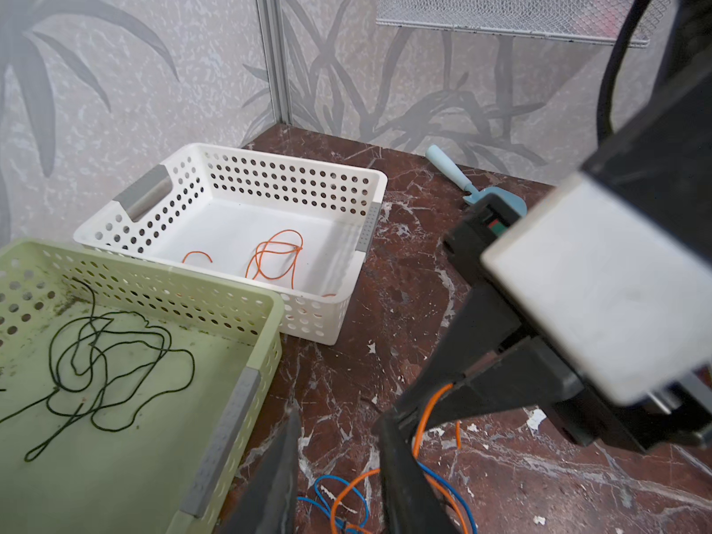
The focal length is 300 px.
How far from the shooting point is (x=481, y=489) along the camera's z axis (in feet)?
0.795

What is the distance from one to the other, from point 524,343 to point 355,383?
0.207 metres

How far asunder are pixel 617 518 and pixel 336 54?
2.410 ft

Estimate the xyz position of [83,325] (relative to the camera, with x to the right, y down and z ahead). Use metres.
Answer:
(-0.302, 0.060, 0.314)

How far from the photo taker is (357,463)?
248mm

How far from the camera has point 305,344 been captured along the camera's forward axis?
316mm

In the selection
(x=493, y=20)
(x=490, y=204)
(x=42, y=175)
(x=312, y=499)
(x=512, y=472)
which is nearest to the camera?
(x=490, y=204)

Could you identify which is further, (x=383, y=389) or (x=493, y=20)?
(x=493, y=20)

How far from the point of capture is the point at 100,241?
1.023ft

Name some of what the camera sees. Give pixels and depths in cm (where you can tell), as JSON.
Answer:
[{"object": "white basket", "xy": [376, 185]}, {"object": "green basket", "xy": [264, 304], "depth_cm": 26.1}, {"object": "dark cables", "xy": [98, 365]}, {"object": "orange strands", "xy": [274, 259]}]

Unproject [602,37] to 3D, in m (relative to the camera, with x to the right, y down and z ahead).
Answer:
(0.296, -0.259, 0.377)

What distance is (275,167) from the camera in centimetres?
41.7

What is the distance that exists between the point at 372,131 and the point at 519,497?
64.5 centimetres

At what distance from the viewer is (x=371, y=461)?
0.820ft

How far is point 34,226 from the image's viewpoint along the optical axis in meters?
0.355

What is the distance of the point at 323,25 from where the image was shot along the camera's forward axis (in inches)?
23.02

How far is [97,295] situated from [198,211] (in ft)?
0.566

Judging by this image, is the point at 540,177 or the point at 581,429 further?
the point at 540,177
